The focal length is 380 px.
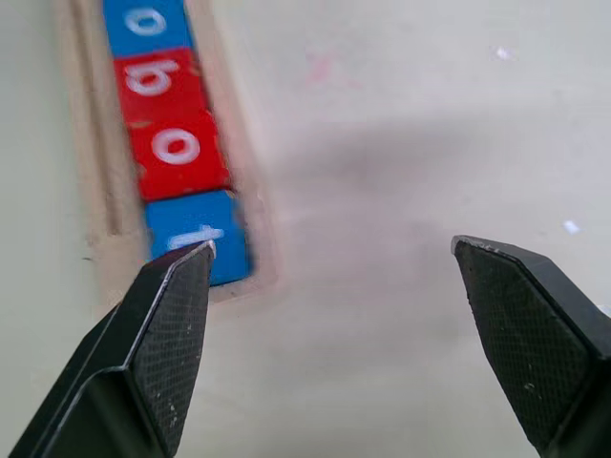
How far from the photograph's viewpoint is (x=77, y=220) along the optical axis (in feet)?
0.433

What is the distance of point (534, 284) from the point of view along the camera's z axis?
0.227 feet

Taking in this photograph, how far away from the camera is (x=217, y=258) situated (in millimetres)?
124

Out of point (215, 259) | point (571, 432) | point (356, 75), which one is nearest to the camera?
point (571, 432)

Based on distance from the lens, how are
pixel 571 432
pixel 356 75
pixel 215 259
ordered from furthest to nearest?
pixel 356 75
pixel 215 259
pixel 571 432

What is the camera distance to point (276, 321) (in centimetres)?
12.5

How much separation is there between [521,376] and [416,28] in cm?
15.7

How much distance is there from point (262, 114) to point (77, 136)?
0.232ft

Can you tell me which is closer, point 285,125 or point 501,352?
point 501,352

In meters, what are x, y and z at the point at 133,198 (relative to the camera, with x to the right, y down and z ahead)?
(-0.060, -0.011, 0.136)

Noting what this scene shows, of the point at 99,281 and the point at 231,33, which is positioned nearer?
the point at 99,281

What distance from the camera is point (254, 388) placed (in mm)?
114

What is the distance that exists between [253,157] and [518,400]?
11.2 cm

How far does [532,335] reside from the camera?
0.225ft

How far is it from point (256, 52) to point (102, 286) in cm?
11.2

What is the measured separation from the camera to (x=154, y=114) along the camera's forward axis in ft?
0.452

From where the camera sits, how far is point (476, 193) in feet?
0.481

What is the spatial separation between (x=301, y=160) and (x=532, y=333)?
0.327ft

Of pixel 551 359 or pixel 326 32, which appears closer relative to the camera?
pixel 551 359

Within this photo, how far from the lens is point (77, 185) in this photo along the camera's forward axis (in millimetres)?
136

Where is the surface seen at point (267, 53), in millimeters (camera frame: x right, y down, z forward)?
(-14, -75, 161)

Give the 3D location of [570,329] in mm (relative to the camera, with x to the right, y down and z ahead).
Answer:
(43, 16, 60)
